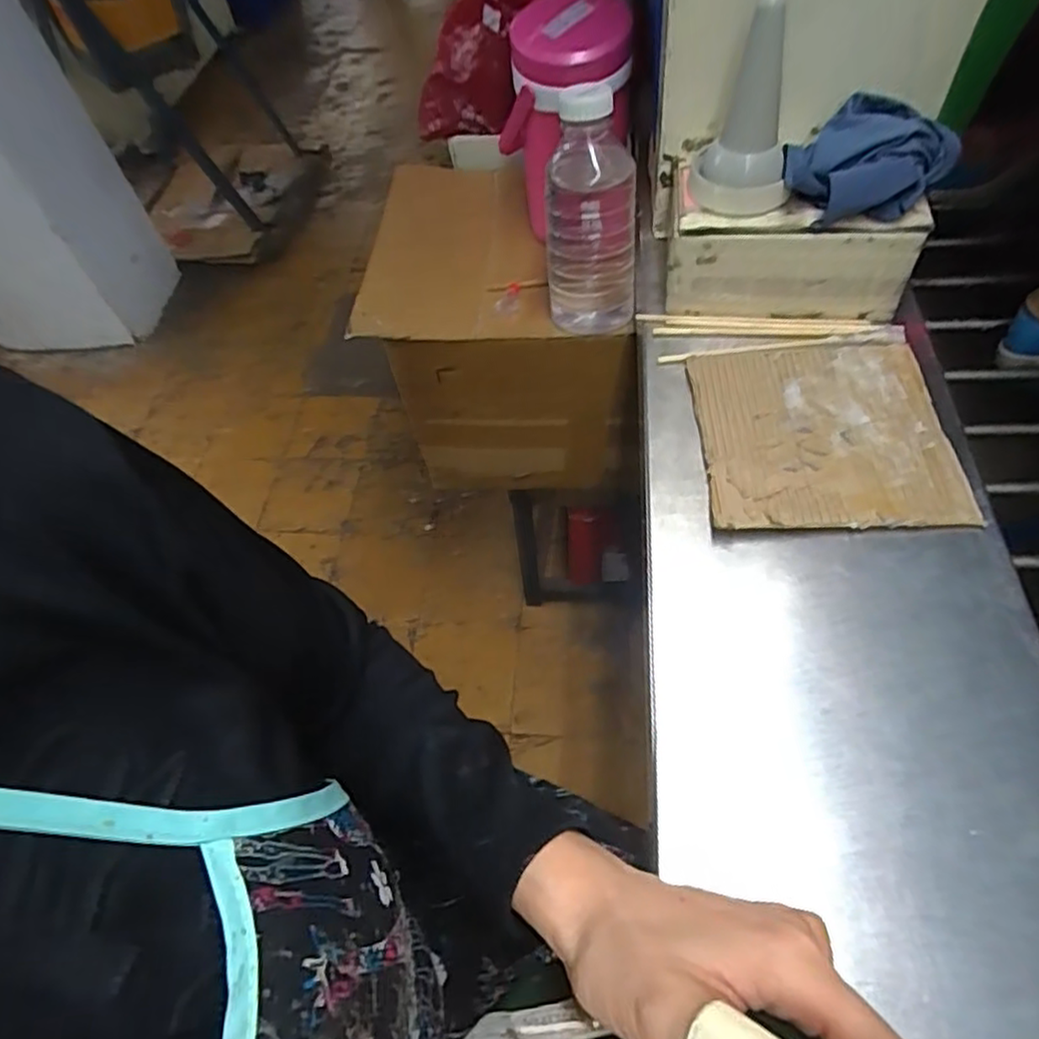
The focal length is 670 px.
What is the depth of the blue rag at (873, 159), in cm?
52.1
